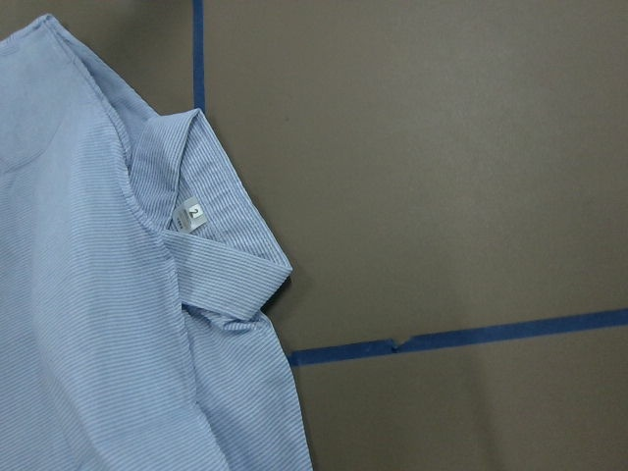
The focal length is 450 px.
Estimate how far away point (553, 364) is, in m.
0.273
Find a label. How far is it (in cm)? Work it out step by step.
Location: (188, 216)
Edge pixels: (173, 224), (201, 209)
Apparent span = sqrt((201 - 173)^2 + (224 - 209)^2) = 32 px
True span ≈ 2.5 cm
Depth = focal length * true span / apparent span = 450 * 2.5 / 32 = 35.2 cm
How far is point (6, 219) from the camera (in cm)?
38.2
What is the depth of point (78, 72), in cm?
39.2
